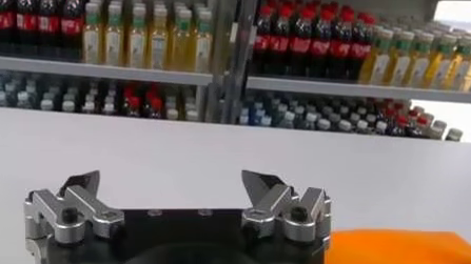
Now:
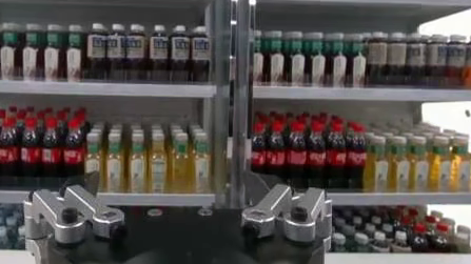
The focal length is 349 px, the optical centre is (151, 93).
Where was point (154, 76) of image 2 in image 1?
out of view
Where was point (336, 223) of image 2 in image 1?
[323, 111]
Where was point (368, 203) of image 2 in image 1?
[359, 94]
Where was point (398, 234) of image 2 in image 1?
[380, 123]
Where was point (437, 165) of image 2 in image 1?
[437, 63]
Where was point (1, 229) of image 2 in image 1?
[0, 94]
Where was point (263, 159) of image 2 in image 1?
[266, 44]
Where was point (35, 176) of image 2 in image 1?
[32, 44]
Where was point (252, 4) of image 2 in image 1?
out of view
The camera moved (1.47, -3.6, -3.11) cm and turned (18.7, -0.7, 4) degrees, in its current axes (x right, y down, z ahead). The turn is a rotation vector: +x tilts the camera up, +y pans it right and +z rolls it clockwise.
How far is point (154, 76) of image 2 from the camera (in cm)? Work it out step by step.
In image 1: out of view, so can't triangulate
Depth by eye ≈ 118.7 cm
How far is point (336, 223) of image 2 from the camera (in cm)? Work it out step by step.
In image 1: (323, 111)
Lens distortion: small
Without the rotation = (323, 111) rotated by (-18.7, 0.7, -4) degrees = (345, 218)
Disparity in x = 345 - 336 = 9 px, too small to triangulate
Depth by eye ≈ 128.6 cm
